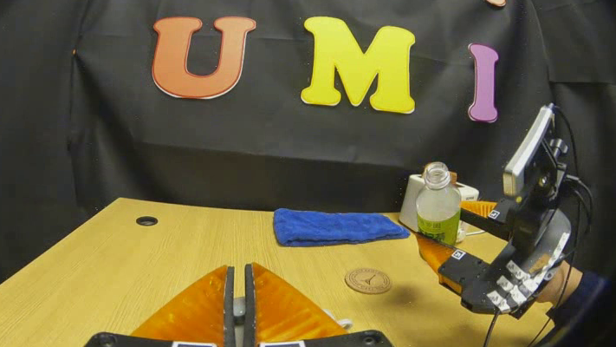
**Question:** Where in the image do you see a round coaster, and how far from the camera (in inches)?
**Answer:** column 368, row 281, 17.8 in

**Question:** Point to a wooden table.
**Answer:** column 99, row 278

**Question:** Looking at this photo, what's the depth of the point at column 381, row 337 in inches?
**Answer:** About 2.9 in.

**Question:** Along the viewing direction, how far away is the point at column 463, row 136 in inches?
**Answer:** About 30.7 in.

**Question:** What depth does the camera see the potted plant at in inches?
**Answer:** I don't see a potted plant.

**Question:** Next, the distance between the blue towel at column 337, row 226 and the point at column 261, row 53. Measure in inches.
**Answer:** About 21.3 in.

